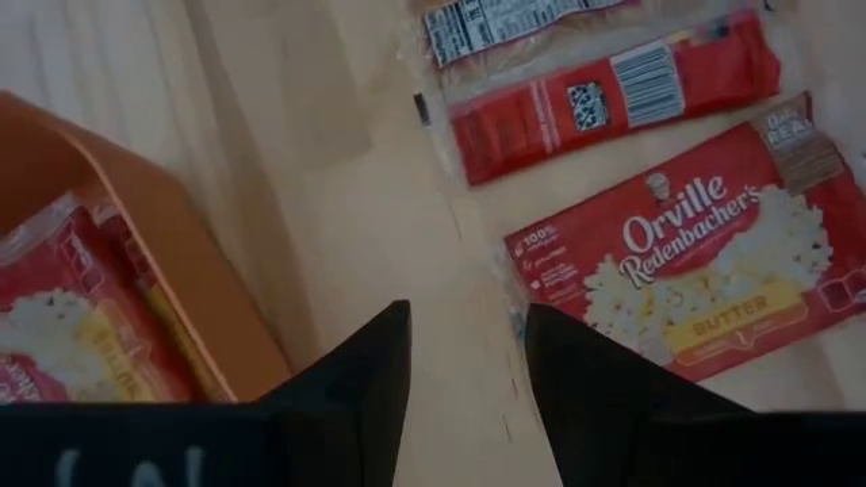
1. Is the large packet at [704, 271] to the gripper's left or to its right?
right
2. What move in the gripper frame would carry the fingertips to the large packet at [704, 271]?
right: 11.8 cm, then down: 2.6 cm, then forward: 9.6 cm
